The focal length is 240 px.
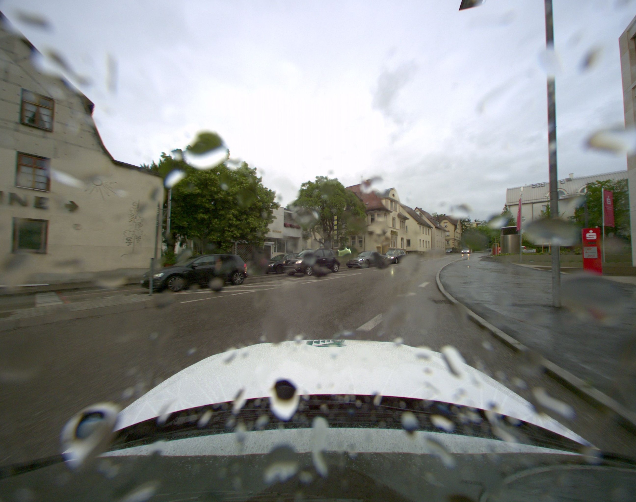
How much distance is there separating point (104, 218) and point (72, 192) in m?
1.76

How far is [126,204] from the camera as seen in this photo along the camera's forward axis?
14024mm

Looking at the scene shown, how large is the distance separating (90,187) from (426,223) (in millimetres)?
55225

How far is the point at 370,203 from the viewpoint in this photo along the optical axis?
40.4m

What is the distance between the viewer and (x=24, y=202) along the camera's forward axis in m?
11.1

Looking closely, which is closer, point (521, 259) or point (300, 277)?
point (300, 277)

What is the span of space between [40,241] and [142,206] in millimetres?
4589

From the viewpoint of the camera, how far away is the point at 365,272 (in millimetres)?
14901

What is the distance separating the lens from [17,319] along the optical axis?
4.73 metres

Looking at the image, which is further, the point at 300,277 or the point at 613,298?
the point at 300,277

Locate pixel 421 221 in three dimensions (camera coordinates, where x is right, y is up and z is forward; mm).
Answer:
(21700, 6030, 52346)

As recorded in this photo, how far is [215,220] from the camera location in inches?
705

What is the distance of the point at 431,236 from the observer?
2319 inches

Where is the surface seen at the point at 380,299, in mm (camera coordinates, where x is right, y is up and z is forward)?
(1714, -1469, 7076)

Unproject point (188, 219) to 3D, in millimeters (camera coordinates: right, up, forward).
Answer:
(-9849, 2183, 17433)

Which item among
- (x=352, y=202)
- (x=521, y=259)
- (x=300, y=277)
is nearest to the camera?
(x=300, y=277)

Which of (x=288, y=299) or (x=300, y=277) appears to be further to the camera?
(x=300, y=277)

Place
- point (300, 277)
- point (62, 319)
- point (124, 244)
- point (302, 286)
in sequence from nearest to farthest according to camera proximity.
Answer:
point (62, 319) → point (302, 286) → point (300, 277) → point (124, 244)

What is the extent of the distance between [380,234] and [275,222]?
699 inches

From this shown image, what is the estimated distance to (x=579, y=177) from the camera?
48.1 metres

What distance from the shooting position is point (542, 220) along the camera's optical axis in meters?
23.4

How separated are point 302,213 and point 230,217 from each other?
49.8 ft

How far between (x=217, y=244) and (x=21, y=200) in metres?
9.86
